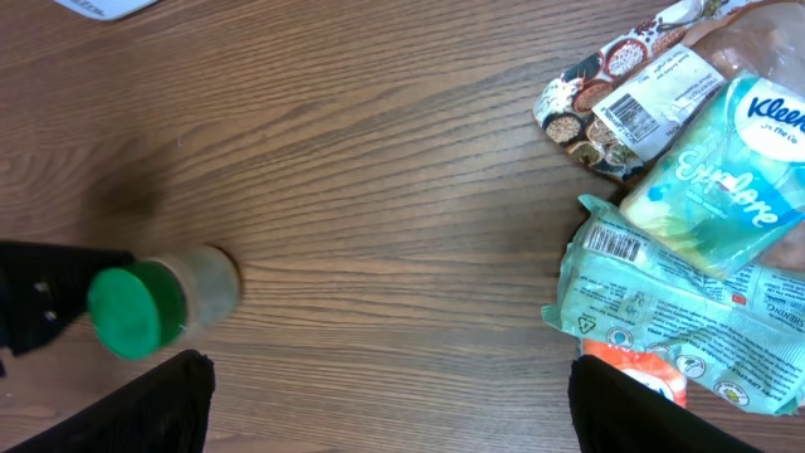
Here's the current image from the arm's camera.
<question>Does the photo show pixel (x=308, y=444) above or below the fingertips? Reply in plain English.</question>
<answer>Pixel (x=308, y=444) appears below the fingertips in the photo.</answer>
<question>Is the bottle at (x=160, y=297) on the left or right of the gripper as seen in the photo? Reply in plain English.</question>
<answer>From the hand's current position, the bottle at (x=160, y=297) is to the left.</answer>
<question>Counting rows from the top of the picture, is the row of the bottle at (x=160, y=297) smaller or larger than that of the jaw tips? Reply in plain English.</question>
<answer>The row number is smaller for the bottle at (x=160, y=297).</answer>
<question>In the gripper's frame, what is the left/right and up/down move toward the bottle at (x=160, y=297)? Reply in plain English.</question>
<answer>To line the gripper up with the bottle at (x=160, y=297) in its own frame, it should move 15.5 cm to the left and 8.1 cm down.</answer>
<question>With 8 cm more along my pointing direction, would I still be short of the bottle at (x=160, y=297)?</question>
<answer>yep</answer>
